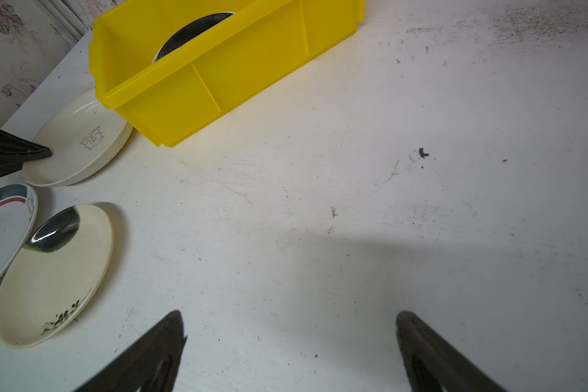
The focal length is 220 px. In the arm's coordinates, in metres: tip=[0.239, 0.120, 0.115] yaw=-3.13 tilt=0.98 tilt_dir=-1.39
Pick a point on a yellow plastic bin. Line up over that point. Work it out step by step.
Yellow plastic bin: at (170, 95)
Spot straight below the gripper: (317, 323)
Offset right in the picture: about -0.153 m
Offset up in the picture: about 0.230 m
Picture right, in the arm's axes = (cos(yaw), sin(yaw)) = (cos(-3.13), sin(-3.13)) = (-1.000, -0.012)
Picture up, in the arm's axes = (-sin(yaw), cos(yaw)) = (0.012, -1.000)
Move = offset right * picture right + offset up * picture up = -0.153 * (-1.000, -0.012) + 0.230 * (0.012, -1.000) = (0.156, -0.228) m
New position = tip + move = (0.239, 0.120) + (0.156, -0.228) = (0.395, -0.108) m
Distance to move = sqrt(0.156^2 + (-0.228)^2) = 0.276 m
Lined up to begin with (within 0.02 m)? 0.276 >= 0.02, so no
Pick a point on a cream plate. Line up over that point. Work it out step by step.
Cream plate: at (52, 280)
Spot straight below the gripper: (317, 323)
Offset right in the picture: about -0.323 m
Offset up in the picture: about 0.046 m
Picture right, in the arm's axes = (cos(yaw), sin(yaw)) = (cos(-3.13), sin(-3.13)) = (-1.000, -0.012)
Picture up, in the arm's axes = (-sin(yaw), cos(yaw)) = (0.012, -1.000)
Move = offset right * picture right + offset up * picture up = -0.323 * (-1.000, -0.012) + 0.046 * (0.012, -1.000) = (0.324, -0.042) m
New position = tip + move = (0.239, 0.120) + (0.324, -0.042) = (0.563, 0.078) m
Distance to move = sqrt(0.324^2 + (-0.042)^2) = 0.327 m
Lined up to begin with (within 0.02 m)? 0.327 >= 0.02, so no
